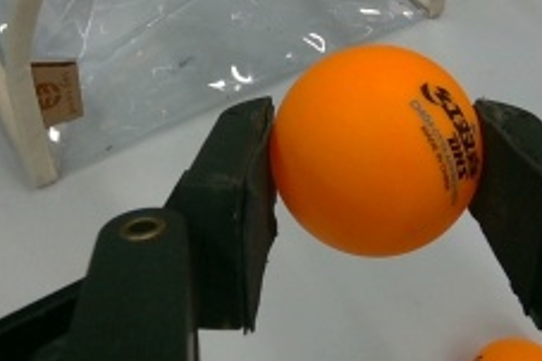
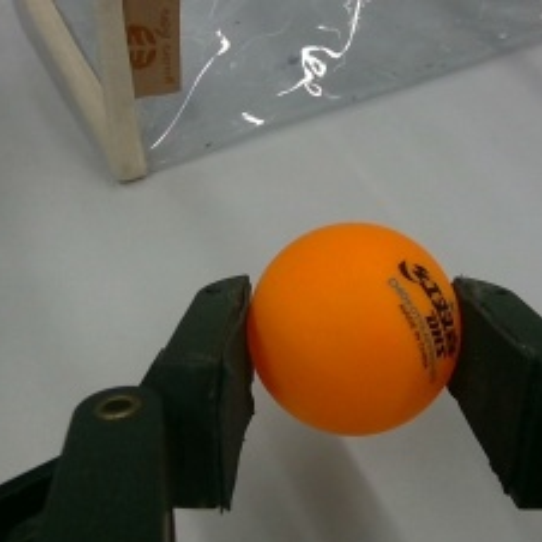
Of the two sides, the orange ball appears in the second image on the right.
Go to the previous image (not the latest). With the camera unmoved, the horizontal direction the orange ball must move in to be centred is left.
